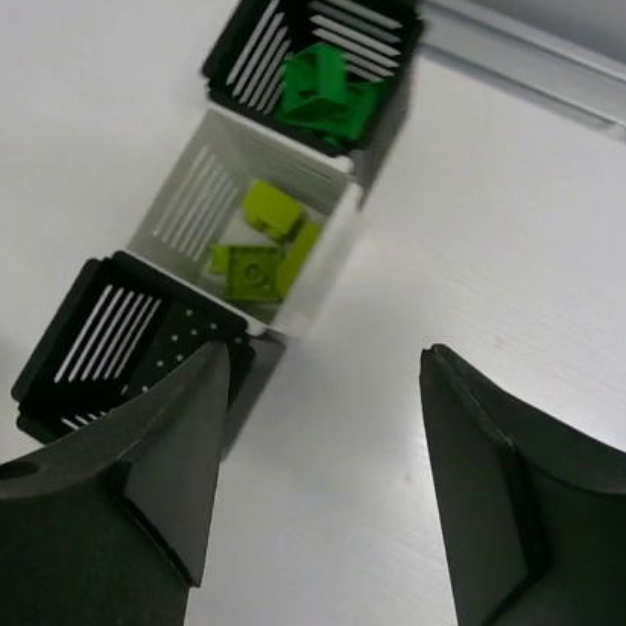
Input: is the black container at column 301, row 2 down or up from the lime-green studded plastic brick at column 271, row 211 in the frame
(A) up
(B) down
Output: (A) up
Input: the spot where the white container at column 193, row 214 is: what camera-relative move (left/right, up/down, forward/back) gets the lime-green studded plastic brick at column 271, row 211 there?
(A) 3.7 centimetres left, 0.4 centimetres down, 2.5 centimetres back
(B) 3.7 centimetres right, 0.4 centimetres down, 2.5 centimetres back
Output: (A) 3.7 centimetres left, 0.4 centimetres down, 2.5 centimetres back
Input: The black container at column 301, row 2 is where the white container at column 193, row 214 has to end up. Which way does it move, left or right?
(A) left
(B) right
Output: (B) right
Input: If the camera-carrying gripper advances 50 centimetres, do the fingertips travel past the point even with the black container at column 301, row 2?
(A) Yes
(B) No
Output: (A) Yes
